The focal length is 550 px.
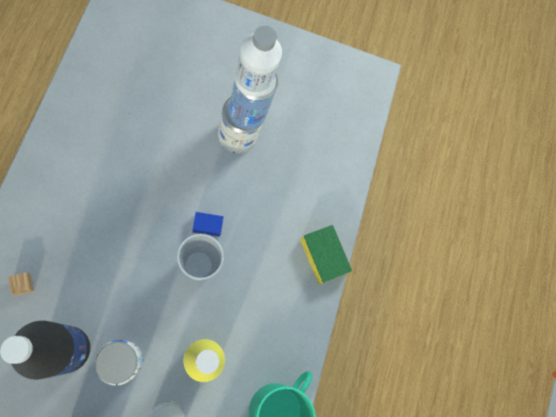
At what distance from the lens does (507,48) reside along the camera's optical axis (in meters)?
2.077

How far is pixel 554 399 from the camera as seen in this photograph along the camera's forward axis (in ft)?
5.774

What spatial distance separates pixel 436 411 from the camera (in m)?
1.693

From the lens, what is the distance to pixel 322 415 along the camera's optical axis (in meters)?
1.631

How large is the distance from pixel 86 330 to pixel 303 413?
0.387 meters

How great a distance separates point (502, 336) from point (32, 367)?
1530 mm

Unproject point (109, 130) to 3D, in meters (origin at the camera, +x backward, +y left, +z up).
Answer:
(-1.001, 0.312, 0.145)

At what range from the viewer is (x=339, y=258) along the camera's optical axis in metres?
0.980

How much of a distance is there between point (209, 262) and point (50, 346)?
0.334 metres

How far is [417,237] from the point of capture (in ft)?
5.984

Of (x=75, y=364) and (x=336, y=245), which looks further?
(x=336, y=245)

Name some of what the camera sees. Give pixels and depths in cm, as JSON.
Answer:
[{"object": "mug", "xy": [283, 410], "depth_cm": 93.0}, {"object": "block", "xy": [208, 224], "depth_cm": 96.4}]

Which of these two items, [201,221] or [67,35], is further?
[67,35]

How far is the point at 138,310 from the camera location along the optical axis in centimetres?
93.2

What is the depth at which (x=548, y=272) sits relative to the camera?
1.874m

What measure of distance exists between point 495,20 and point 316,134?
1.400 m

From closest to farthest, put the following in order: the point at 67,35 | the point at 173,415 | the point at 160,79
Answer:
the point at 173,415
the point at 160,79
the point at 67,35

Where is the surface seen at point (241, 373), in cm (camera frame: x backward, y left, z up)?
(-93.7, 6.2, -28.2)
